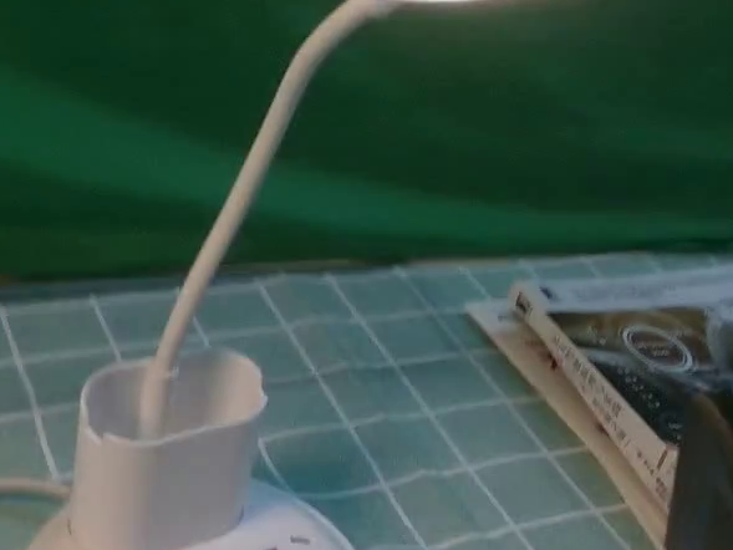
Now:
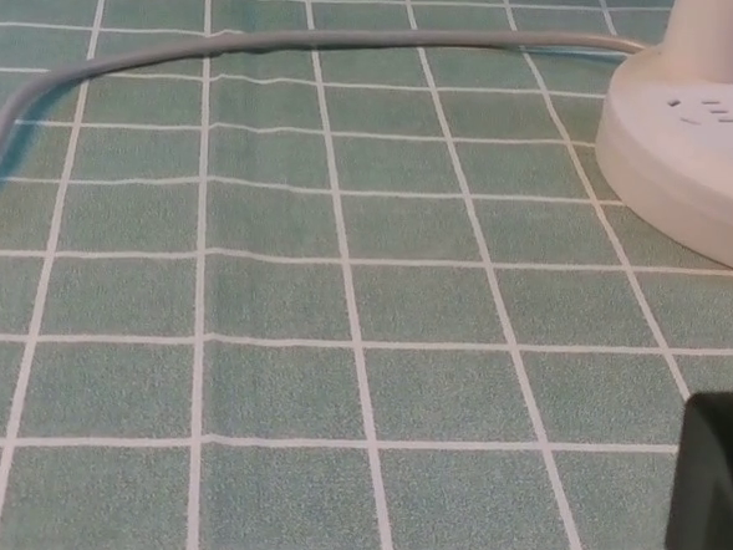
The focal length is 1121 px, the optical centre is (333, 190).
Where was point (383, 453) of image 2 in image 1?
out of view
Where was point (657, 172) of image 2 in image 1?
out of view
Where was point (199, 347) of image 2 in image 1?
out of view
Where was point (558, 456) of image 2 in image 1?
out of view
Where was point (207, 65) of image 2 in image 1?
out of view
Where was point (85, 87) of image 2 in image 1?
out of view
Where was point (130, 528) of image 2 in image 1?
out of view
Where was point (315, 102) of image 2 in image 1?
out of view
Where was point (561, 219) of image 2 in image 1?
out of view
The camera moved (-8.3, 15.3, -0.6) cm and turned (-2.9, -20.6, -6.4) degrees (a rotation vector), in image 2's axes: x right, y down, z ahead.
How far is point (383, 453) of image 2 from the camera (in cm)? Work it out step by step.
Match in image 1: out of view, so can't triangulate
Depth by eye ≈ 30.3 cm
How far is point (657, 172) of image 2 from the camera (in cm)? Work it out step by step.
Match in image 1: out of view, so can't triangulate
Depth by eye ≈ 39.3 cm
